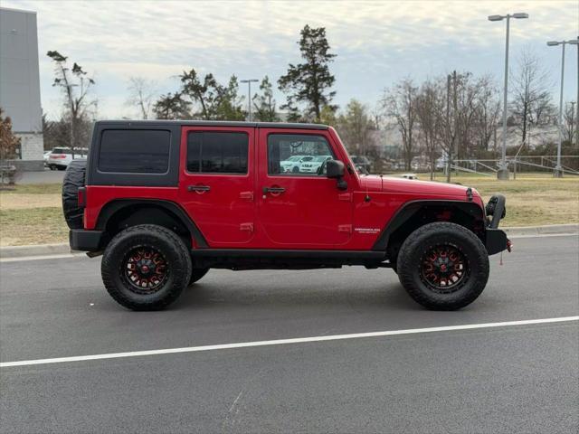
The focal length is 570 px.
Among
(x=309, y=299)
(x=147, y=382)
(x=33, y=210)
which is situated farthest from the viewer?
(x=33, y=210)

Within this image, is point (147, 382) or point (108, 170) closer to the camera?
point (147, 382)

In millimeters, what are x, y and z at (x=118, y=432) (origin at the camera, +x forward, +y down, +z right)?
(3422, 1288, -1024)

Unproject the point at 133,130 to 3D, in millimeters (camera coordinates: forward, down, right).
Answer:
(6109, -921, -1664)

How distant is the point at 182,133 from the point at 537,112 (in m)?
53.5

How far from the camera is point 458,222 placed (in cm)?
647

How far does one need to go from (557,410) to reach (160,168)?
425 centimetres

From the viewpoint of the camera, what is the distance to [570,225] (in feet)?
41.5

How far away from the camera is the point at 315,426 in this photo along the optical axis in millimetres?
3473

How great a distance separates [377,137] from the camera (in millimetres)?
63250

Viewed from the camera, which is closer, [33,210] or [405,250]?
[405,250]

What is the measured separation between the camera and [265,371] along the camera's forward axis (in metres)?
4.37

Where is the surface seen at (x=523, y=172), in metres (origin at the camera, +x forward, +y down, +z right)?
(42.47, -3.32, 17.33)

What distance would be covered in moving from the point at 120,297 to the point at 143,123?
1852mm

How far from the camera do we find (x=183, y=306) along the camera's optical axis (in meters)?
6.32

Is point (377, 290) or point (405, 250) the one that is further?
point (377, 290)

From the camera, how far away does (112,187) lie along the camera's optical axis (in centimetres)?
601

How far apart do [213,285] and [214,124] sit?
2.28 metres

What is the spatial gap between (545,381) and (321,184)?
283 centimetres

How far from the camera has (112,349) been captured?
4.91 m

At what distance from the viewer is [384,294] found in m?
6.85

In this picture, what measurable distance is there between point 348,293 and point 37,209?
11.7 m

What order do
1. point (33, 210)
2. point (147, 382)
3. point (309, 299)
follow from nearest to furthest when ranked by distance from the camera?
point (147, 382) < point (309, 299) < point (33, 210)
